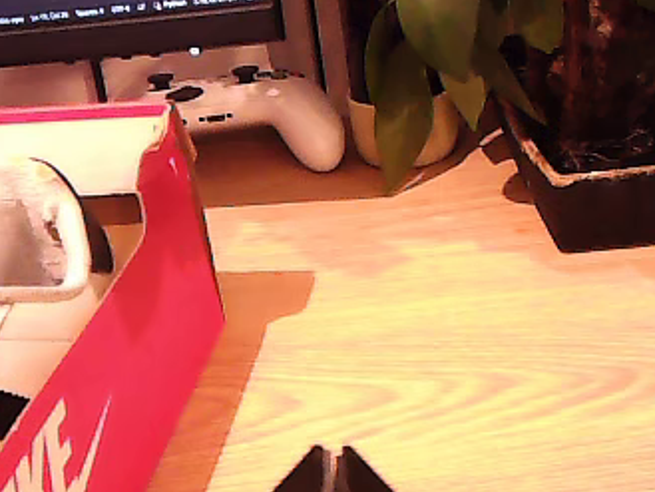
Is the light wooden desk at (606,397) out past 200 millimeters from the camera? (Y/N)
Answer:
Y
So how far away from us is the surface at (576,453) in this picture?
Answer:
316 millimeters
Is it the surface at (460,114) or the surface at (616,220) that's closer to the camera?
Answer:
the surface at (616,220)
